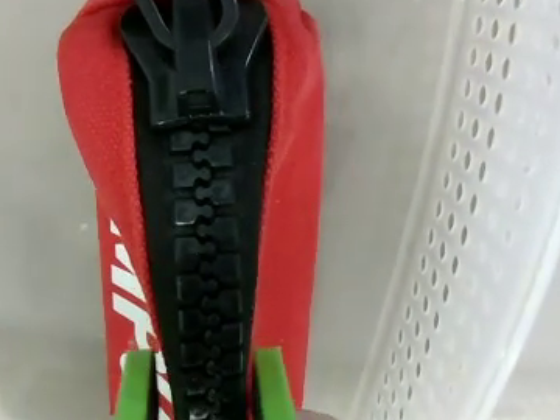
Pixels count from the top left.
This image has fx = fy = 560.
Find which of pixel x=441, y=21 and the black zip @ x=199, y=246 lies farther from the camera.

pixel x=441, y=21

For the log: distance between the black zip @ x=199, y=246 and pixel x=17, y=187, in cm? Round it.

14

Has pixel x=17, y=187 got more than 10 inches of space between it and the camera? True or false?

False.

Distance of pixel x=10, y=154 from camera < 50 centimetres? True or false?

True.

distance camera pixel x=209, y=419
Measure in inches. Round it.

5

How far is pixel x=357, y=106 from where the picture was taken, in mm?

209

